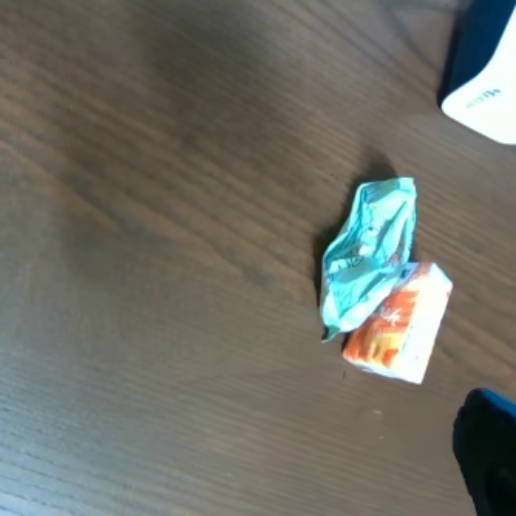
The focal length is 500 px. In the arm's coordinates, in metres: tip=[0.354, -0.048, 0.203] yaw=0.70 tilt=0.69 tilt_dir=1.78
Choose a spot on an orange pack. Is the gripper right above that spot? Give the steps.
Orange pack: pixel (390, 345)
Going straight down, the gripper lands at: (81, 343)
Error right in the picture ≈ 0.187 m
Error up in the picture ≈ -0.002 m
Picture right, in the arm's axes = (cos(yaw), sin(yaw)) = (cos(0.70), sin(0.70)) = (0.765, 0.644)
Picture up, in the arm's axes = (-sin(yaw), cos(yaw)) = (-0.644, 0.765)
Move = error right × picture right + error up × picture up = 0.187 × (0.765, 0.644) + (-0.002) × (-0.644, 0.765) = (0.144, 0.119) m
Target = tip + move = (0.354, -0.048) + (0.144, 0.119) = (0.498, 0.071) m
Distance to move = √(0.144² + 0.119²) = 0.187 m
Lined up (within 0.02 m)? 0.187 ≥ 0.02, so no
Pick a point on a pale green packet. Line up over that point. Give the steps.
Pale green packet: pixel (366, 258)
Going straight down, the gripper lands at: (81, 343)
Error right in the picture ≈ 0.181 m
Error up in the picture ≈ 0.054 m
Picture right, in the arm's axes = (cos(yaw), sin(yaw)) = (cos(0.70), sin(0.70)) = (0.765, 0.644)
Picture up, in the arm's axes = (-sin(yaw), cos(yaw)) = (-0.644, 0.765)
Move = error right × picture right + error up × picture up = 0.181 × (0.765, 0.644) + 0.054 × (-0.644, 0.765) = (0.104, 0.158) m
Target = tip + move = (0.354, -0.048) + (0.104, 0.158) = (0.458, 0.110) m
Distance to move = √(0.104² + 0.158²) = 0.189 m
Lined up already (within 0.02 m)? 0.189 ≥ 0.02, so no
